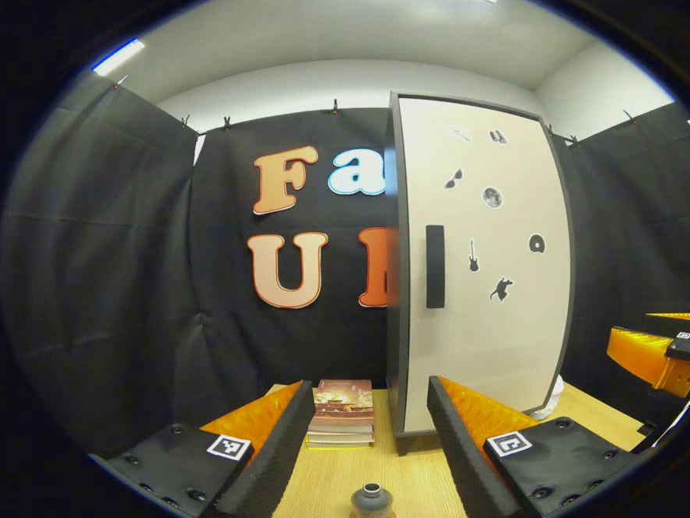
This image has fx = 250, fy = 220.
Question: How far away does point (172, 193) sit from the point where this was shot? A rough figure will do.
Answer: Depth: 828 millimeters.

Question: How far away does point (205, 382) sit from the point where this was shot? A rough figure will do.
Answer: Depth: 799 millimeters.

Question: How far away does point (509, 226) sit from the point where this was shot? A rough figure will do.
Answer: Depth: 371 millimeters.

